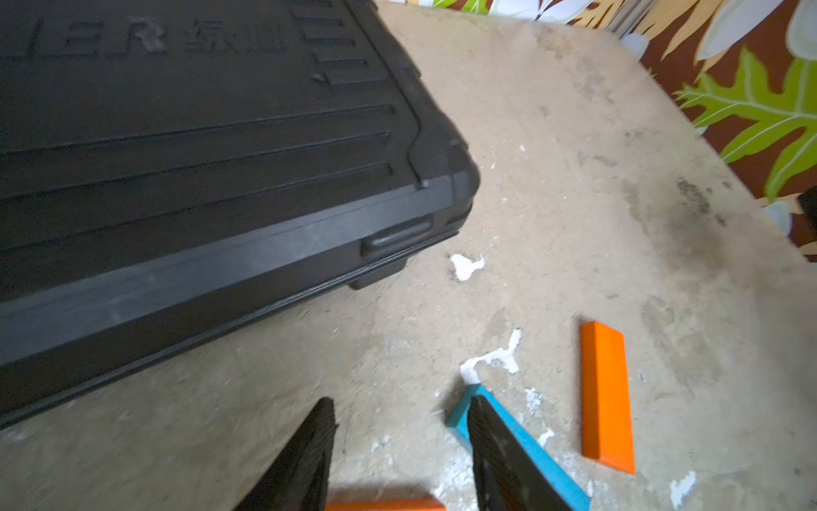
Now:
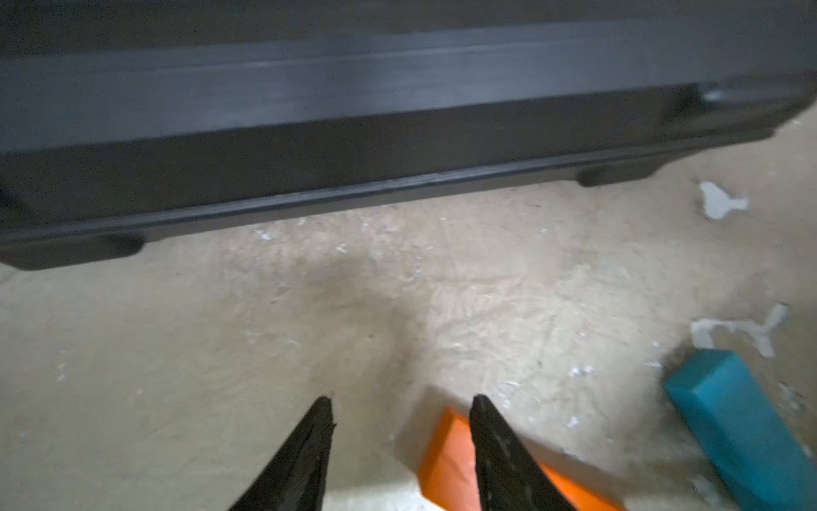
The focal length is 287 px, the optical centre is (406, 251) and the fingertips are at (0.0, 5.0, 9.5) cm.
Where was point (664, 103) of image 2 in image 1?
[355, 249]
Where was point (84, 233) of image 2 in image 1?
out of view
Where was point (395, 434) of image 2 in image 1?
out of view
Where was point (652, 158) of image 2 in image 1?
[389, 264]
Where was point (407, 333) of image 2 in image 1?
[208, 478]
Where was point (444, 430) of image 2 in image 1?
out of view
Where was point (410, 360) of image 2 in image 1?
[212, 505]
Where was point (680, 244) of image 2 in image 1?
[443, 307]
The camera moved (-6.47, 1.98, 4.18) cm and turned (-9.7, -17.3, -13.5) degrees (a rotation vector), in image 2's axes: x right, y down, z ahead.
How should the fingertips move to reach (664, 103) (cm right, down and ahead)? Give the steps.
Match in image 1: (355, 249)
Lens distortion: small
Without the rotation = (355, 249) rotated by (9.7, 17.3, 13.5) degrees = (449, 198)
Parallax in x = 449 - 664 = -215 px
Pixels from centre = 449 - 406 = 43 px
Depth = (focal length × move right - pixels from centre × move ahead) / parallax = (287 × (-6.47) - 43 × 4.18) / (-215) = (-1856.89 - 179.74) / (-215) = -2036.63 / (-215) = 9.5 cm
Right of the camera ≈ 8.6 cm
Down from the camera ≈ -4.6 cm
Offset = (right, down, depth) - fingertips = (8.6, -4.6, 9.5) - (0.0, 5.0, 9.5) = (8.6, -9.6, 0.0) cm
Would closing now pinch that exact spot? no
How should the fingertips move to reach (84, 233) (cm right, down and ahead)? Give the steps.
Match in image 1: out of view, so can't triangulate
Depth ≈ 8.7 cm
Right of the camera = (x - centre x) × depth / focal length = (84 - 406) × 8.7 / 287 = -9.8 cm
Down from the camera = (y - centre y) × depth / focal length = (233 - 251) × 8.7 / 287 = -0.5 cm
Offset = (right, down, depth) - fingertips = (-9.8, -0.5, 8.7) - (0.0, 5.0, 9.5) = (-9.8, -5.5, -0.8) cm
Would closing now pinch that exact spot? no
